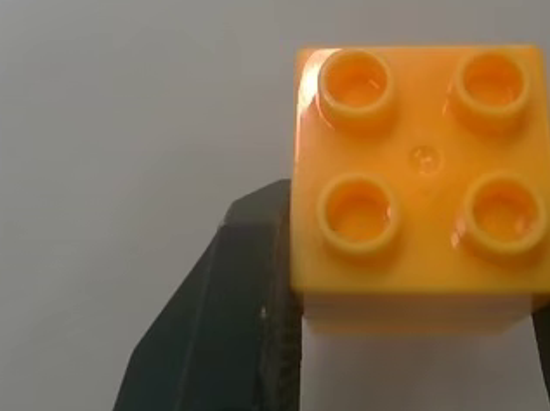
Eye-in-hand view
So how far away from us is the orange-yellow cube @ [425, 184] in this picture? Approximately 0.080 m
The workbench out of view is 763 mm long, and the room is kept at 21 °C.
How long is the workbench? The workbench is 763 mm long.
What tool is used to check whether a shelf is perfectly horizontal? A spirit level
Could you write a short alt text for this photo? Close-up of a yellow-orange toy brick by a dark gripper on a plain grey background.
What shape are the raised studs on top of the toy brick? Round, like hollow rings
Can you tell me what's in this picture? A yellow-orange toy building brick with four studs is seen up close beside dark gripper parts, against a plain grey background.
